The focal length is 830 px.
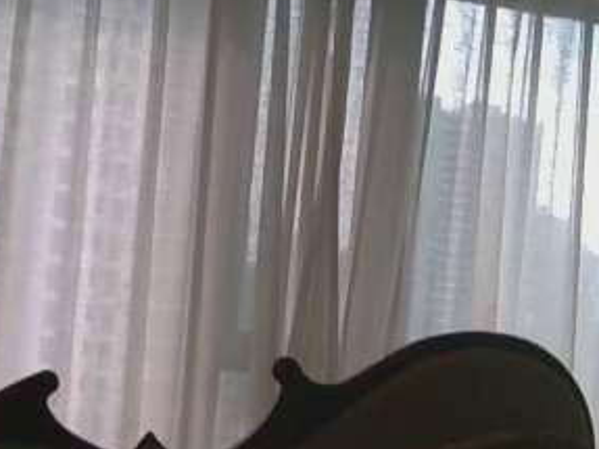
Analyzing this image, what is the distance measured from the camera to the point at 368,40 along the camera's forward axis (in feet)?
8.776

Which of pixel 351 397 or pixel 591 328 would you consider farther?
pixel 591 328

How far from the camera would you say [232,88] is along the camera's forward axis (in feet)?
8.204

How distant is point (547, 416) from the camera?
197.2 cm

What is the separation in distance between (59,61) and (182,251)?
0.654m

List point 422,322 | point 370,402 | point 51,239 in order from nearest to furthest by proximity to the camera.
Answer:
point 370,402 → point 51,239 → point 422,322

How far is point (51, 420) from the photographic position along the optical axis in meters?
1.702

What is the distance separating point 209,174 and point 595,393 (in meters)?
1.439

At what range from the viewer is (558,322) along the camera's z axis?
2.765 m

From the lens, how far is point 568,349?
9.069 ft

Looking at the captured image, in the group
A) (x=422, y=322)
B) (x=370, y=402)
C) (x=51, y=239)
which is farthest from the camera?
(x=422, y=322)

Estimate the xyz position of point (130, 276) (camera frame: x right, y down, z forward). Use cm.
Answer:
(-49.4, 15.0, 234.8)

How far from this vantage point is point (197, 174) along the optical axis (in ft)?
8.005

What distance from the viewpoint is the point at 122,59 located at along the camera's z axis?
2404 mm

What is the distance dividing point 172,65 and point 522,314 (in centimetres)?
135.6

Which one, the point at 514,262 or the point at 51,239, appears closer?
the point at 51,239

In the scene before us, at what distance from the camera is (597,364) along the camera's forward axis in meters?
2.785

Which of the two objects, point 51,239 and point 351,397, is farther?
point 51,239

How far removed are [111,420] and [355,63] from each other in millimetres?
1326

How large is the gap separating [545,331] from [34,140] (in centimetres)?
170.0

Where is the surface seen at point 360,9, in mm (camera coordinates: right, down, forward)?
(175, -662, 2675)

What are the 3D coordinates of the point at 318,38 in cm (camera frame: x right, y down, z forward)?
(4.6, -56.2, 259.9)

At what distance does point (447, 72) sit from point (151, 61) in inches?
37.40
